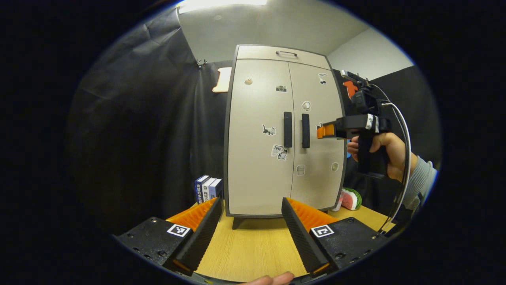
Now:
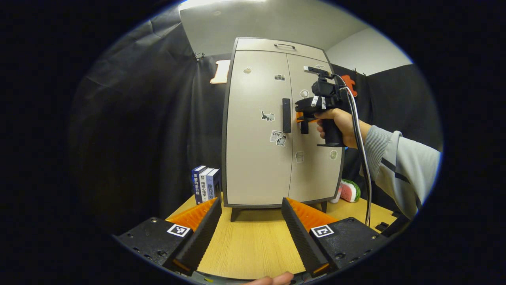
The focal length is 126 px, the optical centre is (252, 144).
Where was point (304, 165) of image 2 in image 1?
[305, 177]
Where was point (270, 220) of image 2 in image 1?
[271, 229]
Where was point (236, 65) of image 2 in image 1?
[237, 75]
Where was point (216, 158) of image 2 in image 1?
[218, 167]
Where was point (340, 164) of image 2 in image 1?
[341, 175]
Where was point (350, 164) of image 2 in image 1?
[351, 174]
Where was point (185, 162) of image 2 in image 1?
[188, 172]
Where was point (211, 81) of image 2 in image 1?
[213, 90]
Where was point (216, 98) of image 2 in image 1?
[218, 107]
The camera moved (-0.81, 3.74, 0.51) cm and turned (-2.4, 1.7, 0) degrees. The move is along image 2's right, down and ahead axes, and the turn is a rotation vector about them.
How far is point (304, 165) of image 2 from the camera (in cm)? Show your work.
Match in image 1: (305, 177)
Lens distortion: too large to triangulate
Depth: about 45.6 cm
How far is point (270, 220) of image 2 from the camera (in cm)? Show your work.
Match in image 1: (271, 229)
Lens distortion: too large to triangulate
Depth: about 49.8 cm
